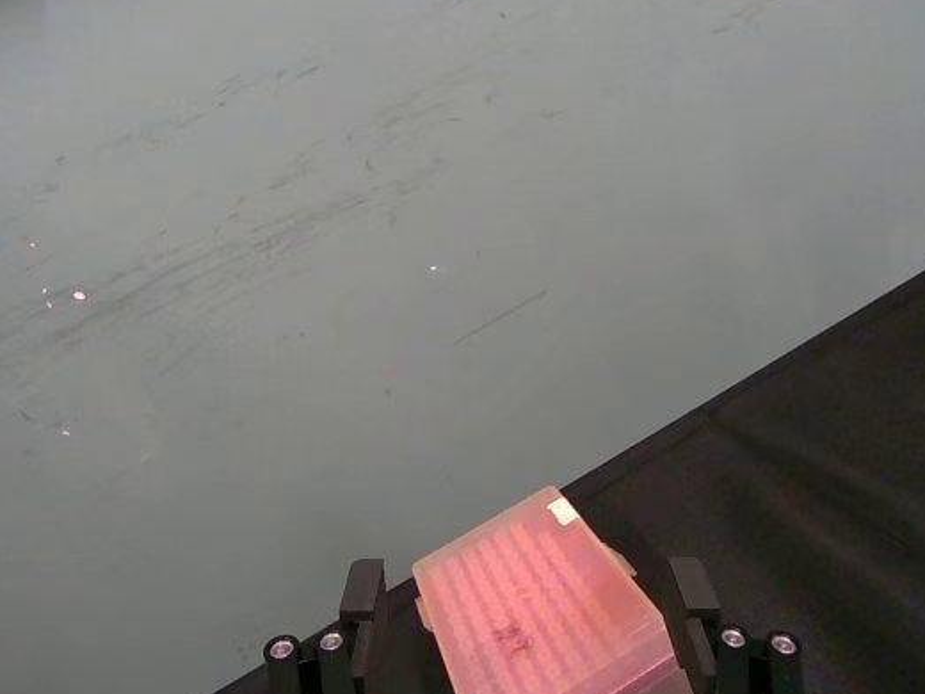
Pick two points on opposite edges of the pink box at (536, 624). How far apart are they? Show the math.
Actual span: about 7.4 cm
Endpoints: (450, 675), (628, 572)
Span in the image = sqrt((628 - 450)^2 + (675 - 572)^2) = 206 px
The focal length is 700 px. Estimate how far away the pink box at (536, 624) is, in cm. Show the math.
Depth = focal length * actual span / span in the image = 700 * 7.4 / 206 = 25.1 cm
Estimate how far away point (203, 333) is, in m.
0.669
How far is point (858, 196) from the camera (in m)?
0.905
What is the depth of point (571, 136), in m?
0.758
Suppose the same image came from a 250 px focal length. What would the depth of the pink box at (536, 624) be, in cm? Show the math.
Depth = focal length * actual span / span in the image = 250 * 7.4 / 206 = 9.0 cm
